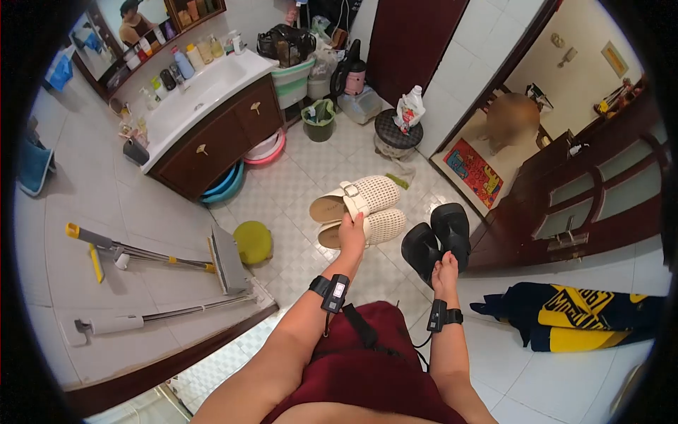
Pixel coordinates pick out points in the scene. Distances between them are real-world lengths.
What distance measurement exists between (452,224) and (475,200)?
1164 mm

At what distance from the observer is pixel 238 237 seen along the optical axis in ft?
4.221

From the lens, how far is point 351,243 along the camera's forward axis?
0.466 metres

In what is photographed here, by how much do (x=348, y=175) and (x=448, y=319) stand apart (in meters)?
1.264

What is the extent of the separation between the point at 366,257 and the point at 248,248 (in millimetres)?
777

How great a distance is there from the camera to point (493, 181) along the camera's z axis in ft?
5.002

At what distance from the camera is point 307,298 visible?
0.385m

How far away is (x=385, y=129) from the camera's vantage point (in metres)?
1.288

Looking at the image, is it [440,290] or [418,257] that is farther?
[418,257]

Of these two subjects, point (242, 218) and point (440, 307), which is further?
point (242, 218)

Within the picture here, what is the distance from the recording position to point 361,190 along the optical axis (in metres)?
0.546

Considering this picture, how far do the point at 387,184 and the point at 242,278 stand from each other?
2.420 ft

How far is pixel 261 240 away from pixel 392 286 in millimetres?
888

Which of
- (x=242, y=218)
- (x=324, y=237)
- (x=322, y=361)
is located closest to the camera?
(x=322, y=361)

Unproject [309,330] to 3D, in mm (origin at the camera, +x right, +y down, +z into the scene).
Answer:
(-67, 202, 349)

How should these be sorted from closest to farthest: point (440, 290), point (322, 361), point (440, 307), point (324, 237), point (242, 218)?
point (322, 361), point (440, 307), point (440, 290), point (324, 237), point (242, 218)

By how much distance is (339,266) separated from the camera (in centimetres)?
44.3

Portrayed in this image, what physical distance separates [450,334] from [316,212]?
0.442m

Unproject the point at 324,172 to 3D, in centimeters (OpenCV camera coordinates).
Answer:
(-15.7, -32.1, 153.9)

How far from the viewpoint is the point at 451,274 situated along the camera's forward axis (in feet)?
1.608

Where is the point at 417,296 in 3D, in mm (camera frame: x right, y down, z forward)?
(443, 495, 1260)

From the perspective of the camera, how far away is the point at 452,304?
0.424 meters
